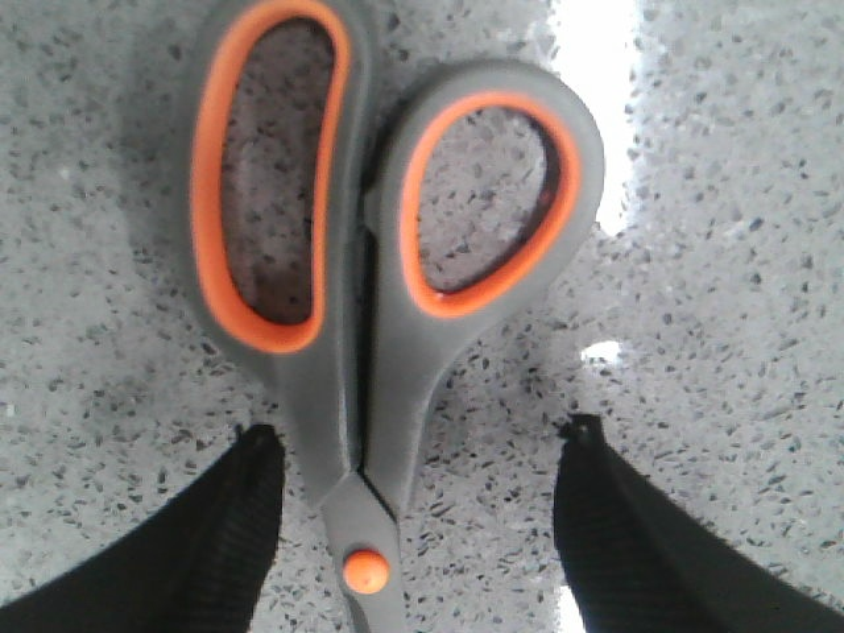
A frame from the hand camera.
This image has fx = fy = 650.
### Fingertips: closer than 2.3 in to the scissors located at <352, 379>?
yes

